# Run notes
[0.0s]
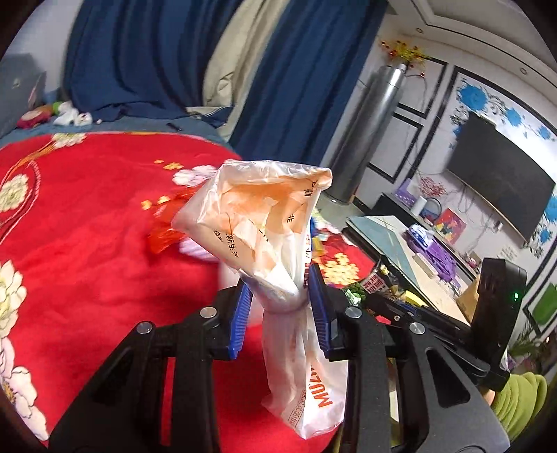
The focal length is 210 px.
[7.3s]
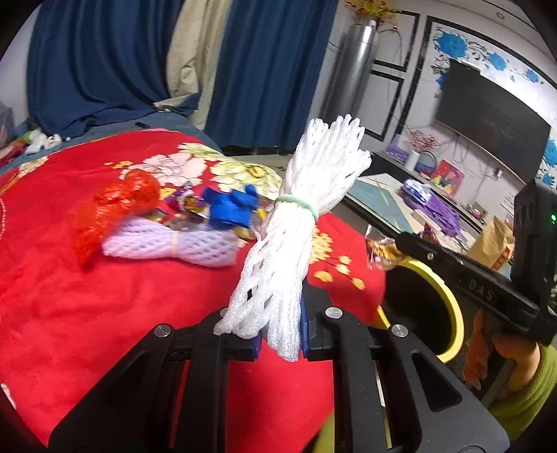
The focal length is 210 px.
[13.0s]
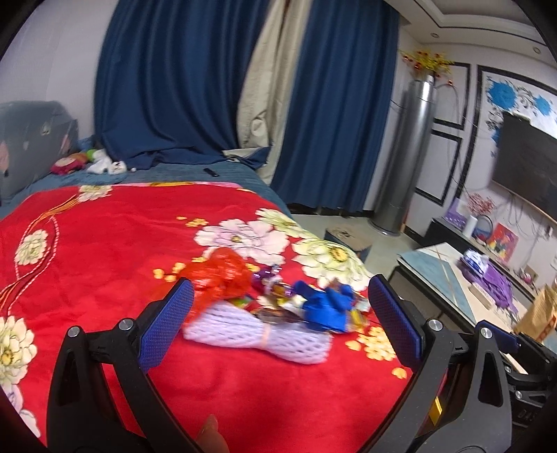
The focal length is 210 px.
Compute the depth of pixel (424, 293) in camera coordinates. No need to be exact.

67 cm

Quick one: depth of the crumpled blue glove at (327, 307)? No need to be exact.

20 cm

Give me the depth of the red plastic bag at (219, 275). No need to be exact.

20 cm

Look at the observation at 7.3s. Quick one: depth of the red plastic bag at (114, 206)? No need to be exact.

17 cm

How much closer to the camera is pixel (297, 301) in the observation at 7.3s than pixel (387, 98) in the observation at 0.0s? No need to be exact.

179 cm

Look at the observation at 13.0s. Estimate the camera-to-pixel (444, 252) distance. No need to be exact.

95 cm

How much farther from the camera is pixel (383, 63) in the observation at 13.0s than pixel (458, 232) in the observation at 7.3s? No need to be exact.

72 cm

